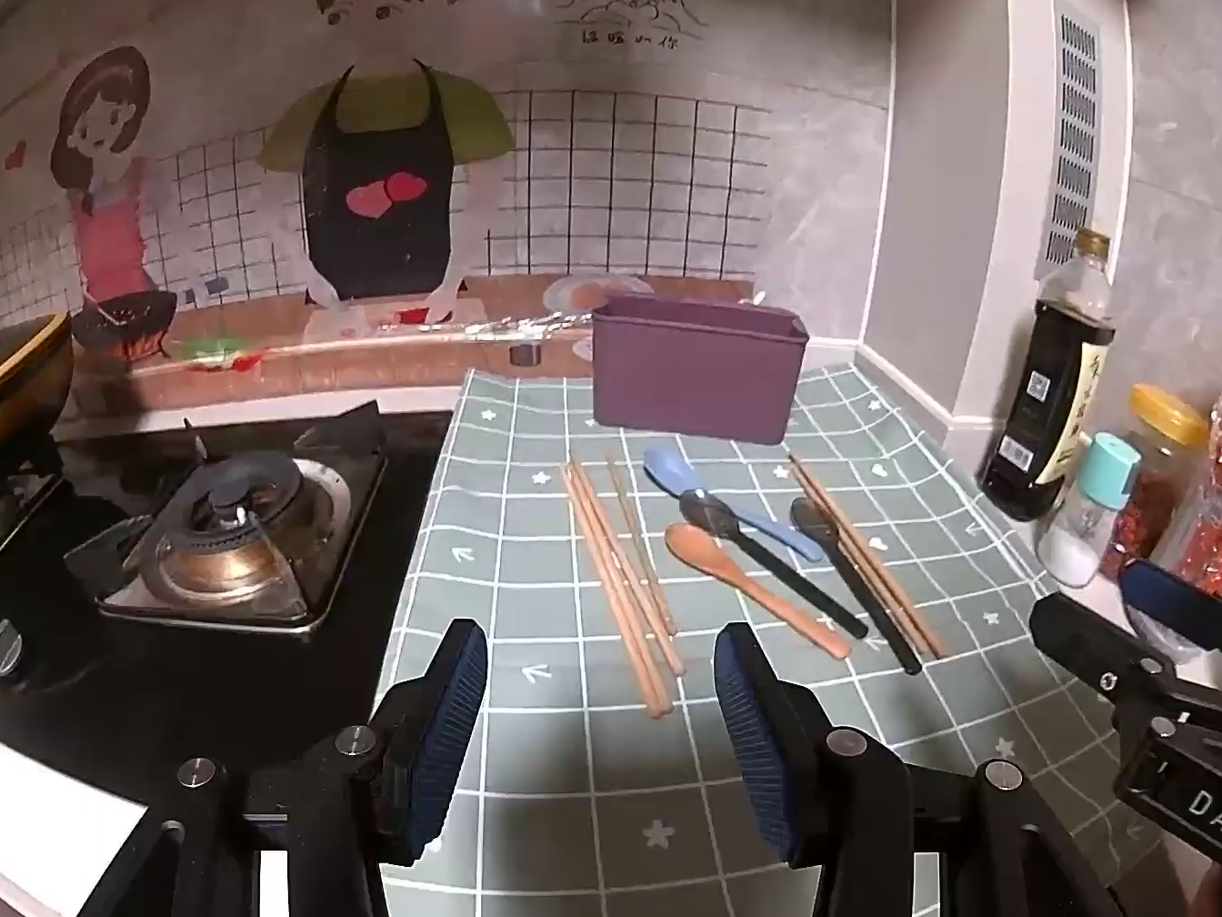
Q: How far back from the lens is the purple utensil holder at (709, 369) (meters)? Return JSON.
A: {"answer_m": 0.464}
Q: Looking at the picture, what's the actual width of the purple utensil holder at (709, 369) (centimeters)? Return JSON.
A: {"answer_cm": 17.7}
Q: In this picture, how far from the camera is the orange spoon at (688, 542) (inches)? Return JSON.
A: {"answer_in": 14.4}
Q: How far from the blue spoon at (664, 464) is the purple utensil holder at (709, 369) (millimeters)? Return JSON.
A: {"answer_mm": 100}
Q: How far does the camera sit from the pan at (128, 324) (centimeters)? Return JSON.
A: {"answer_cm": 49.7}
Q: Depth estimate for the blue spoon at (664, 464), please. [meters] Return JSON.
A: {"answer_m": 0.428}
